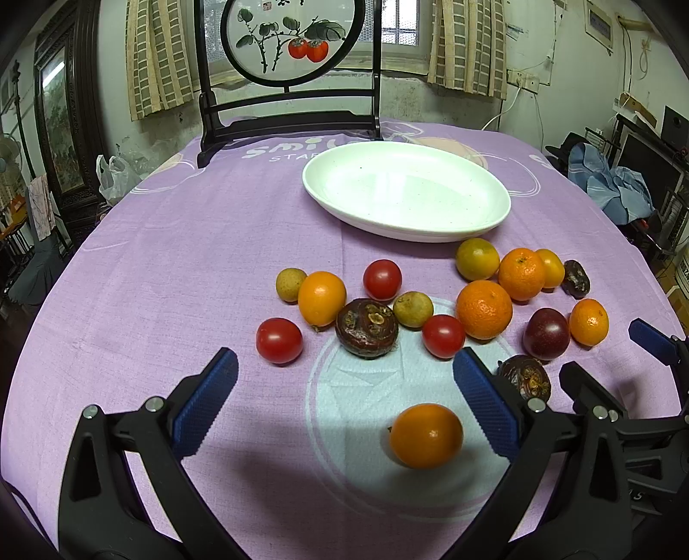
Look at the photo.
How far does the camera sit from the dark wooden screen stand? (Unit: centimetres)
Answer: 45.6
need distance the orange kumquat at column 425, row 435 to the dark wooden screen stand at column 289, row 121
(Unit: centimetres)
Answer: 53.8
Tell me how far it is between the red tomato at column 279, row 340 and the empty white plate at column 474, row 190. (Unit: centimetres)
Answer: 32.0
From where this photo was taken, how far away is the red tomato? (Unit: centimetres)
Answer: 15.4
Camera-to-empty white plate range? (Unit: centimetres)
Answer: 32.5
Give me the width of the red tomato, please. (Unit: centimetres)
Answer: 3.0
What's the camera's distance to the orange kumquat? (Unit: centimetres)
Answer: 10.3
